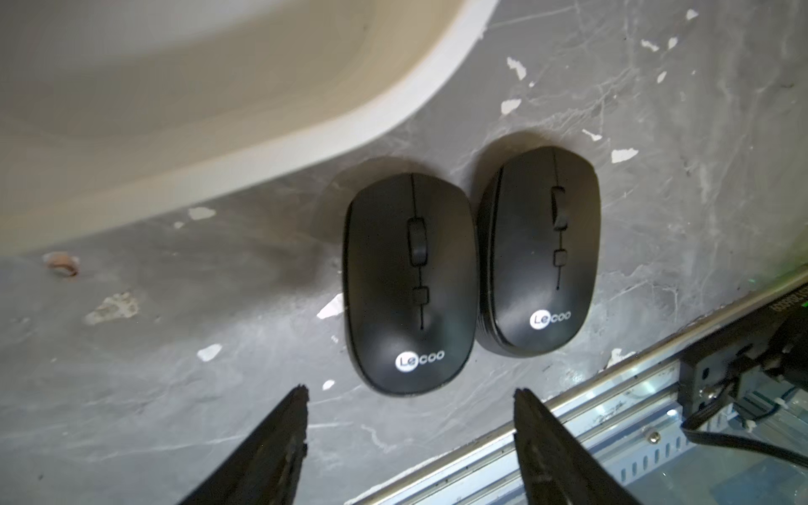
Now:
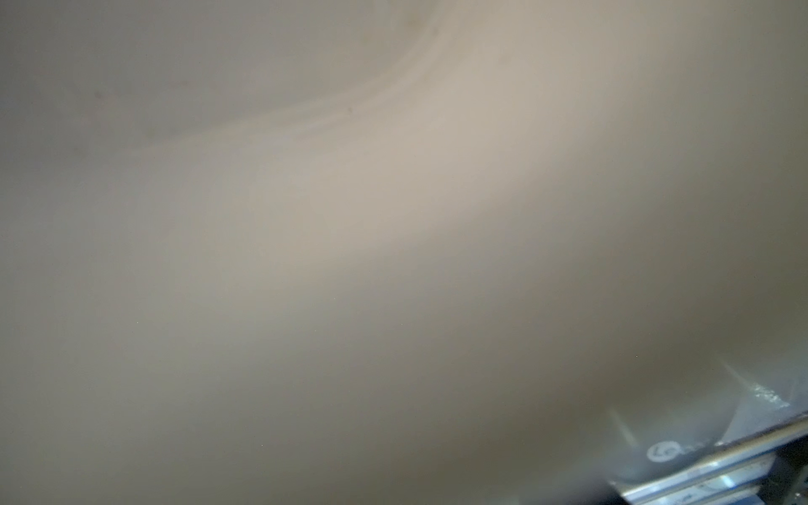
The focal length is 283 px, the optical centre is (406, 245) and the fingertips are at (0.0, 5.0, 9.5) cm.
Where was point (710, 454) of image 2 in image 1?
[627, 363]
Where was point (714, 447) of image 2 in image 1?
[629, 356]
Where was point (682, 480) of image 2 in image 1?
[610, 387]
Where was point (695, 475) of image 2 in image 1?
[619, 382]
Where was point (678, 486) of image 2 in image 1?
[608, 393]
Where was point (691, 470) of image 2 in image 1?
[614, 377]
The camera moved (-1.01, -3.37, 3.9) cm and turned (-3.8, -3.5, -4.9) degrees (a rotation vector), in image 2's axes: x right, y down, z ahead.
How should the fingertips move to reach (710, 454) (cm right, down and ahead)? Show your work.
Match in image 1: (627, 363)
Lens distortion: small
Corrected for the turn = (627, 363) rotated by (3.8, 3.5, 4.9) degrees = (639, 366)
Disparity in y = 366 - 454 = -88 px
Pixels from centre = 366 - 245 = 121 px
Depth = (focal length * move down - pixels from centre * move ahead) / disparity = (283 * (-3.37) - 121 * 3.9) / (-88) = (-953.71 - 471.9) / (-88) = -1425.61 / (-88) = 16.2 cm
Right of the camera: about 17.5 cm
Down from the camera: about 11.3 cm
Offset = (right, down, depth) - fingertips = (17.5, 11.3, 16.2) - (0.0, 5.0, 9.5) = (17.5, 6.3, 6.7) cm
Is that point where the fingertips would close? no
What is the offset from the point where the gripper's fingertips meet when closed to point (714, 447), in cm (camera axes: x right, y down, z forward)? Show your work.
Match in image 1: (629, 356)
Lens distortion: small
Corrected for the turn = (629, 356) rotated by (3.8, 3.5, 4.9) degrees = (642, 359)
Disparity in y = 359 - 447 = -88 px
Pixels from centre = 359 - 245 = 114 px
Depth = (focal length * move down - pixels from centre * move ahead) / disparity = (283 * (-3.37) - 114 * 3.9) / (-88) = (-953.71 - 444.6) / (-88) = -1398.31 / (-88) = 15.9 cm
Right of the camera: about 17.4 cm
Down from the camera: about 10.7 cm
Offset = (right, down, depth) - fingertips = (17.4, 10.7, 15.9) - (0.0, 5.0, 9.5) = (17.4, 5.7, 6.4) cm
Is that point where the fingertips would close? no
